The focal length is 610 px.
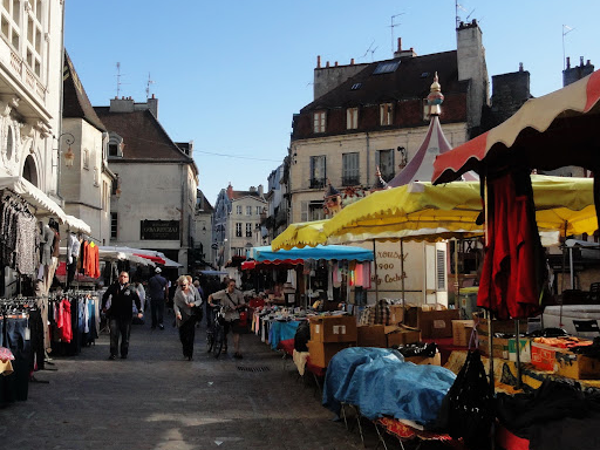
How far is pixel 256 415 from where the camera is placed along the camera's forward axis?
7.51 m

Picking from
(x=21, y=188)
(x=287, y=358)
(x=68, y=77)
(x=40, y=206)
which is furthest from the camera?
(x=68, y=77)

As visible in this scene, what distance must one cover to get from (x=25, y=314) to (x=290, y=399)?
386cm

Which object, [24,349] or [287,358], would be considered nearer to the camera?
[24,349]

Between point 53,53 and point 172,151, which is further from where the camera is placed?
point 172,151

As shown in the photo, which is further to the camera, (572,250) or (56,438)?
(572,250)

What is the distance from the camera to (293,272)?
30.4 m

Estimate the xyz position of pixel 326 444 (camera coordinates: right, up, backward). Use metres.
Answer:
(0.26, -2.24, -6.26)

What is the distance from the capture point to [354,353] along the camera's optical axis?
6.32 metres

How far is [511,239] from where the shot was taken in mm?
4395

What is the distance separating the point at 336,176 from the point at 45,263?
102ft

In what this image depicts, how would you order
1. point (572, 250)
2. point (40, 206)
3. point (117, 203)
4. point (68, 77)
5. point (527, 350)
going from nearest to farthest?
point (527, 350)
point (40, 206)
point (572, 250)
point (68, 77)
point (117, 203)

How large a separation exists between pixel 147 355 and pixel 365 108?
1160 inches

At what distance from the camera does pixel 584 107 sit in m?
3.19

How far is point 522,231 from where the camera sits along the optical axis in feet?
14.2

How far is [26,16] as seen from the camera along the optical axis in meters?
18.9

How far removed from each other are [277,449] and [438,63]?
126ft

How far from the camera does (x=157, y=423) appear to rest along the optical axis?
22.4 feet

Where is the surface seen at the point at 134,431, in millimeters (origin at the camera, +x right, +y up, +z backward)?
(-1788, -2231, -6420)

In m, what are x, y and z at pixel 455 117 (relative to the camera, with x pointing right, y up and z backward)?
(8.99, 6.28, -37.27)

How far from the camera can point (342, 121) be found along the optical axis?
40463mm

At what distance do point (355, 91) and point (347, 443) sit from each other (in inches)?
1472

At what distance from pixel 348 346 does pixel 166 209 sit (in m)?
39.2
